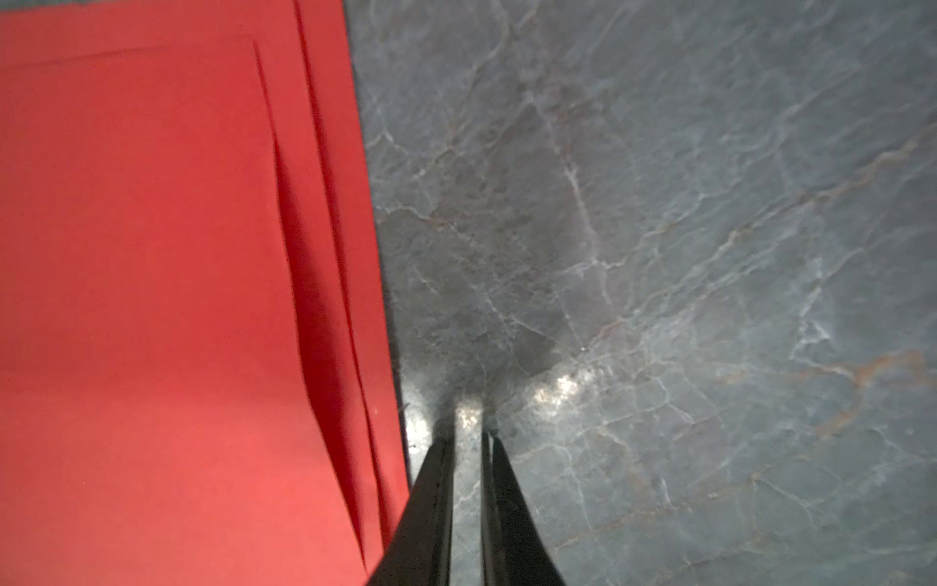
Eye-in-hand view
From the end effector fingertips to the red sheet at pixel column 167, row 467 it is 9.1 centimetres.
